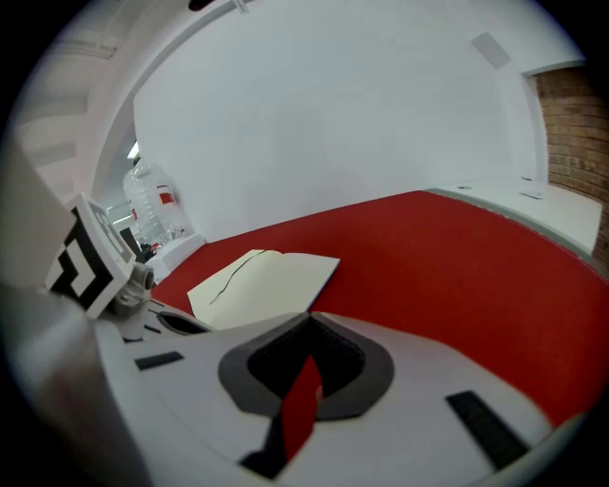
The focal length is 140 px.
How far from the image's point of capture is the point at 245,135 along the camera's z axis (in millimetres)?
511

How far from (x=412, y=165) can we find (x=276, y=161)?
0.58m

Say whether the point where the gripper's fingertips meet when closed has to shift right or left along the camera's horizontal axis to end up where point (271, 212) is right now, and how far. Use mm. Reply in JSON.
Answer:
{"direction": "left", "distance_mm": 156}

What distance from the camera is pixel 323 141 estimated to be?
501 mm

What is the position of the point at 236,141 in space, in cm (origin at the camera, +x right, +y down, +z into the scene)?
(-31.2, -44.6, 52.4)

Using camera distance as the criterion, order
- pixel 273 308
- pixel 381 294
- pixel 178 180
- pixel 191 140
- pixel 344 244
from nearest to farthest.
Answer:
pixel 381 294, pixel 273 308, pixel 344 244, pixel 191 140, pixel 178 180

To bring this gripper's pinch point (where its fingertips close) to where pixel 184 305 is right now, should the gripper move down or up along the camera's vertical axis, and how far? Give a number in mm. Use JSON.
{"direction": "down", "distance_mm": 89}

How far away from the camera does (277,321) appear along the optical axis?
8.7 cm

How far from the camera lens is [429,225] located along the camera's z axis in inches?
10.25

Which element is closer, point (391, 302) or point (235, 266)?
point (391, 302)

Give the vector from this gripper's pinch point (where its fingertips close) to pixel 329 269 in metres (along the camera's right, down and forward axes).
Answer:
(0.044, -0.008, 0.124)

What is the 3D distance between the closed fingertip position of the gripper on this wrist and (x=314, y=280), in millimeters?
114

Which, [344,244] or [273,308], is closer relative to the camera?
[273,308]

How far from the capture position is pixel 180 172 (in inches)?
23.56

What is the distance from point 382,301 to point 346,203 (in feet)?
1.66

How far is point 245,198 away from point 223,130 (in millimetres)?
341

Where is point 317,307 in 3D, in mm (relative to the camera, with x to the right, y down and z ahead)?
(14, 86, 178)

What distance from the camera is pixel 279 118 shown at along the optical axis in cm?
47.4

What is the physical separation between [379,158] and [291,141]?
36.1 cm

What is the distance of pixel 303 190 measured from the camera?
1.947 feet

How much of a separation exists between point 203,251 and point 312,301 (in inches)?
26.61

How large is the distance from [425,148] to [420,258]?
1.948 ft

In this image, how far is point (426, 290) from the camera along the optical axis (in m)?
0.14

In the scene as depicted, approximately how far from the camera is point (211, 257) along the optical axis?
0.50m

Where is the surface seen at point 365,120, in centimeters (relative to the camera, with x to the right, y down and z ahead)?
(23.2, -47.9, 44.3)

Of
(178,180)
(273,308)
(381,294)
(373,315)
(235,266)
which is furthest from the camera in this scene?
(178,180)

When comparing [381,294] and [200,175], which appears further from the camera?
[200,175]
